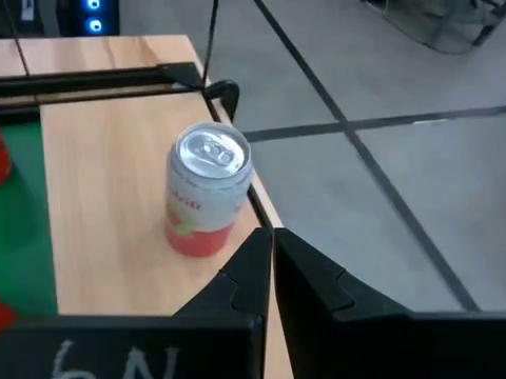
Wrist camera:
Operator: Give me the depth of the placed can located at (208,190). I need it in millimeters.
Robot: The depth is 237 millimeters.
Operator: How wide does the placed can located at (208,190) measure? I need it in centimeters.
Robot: Probably around 6.0 centimeters.
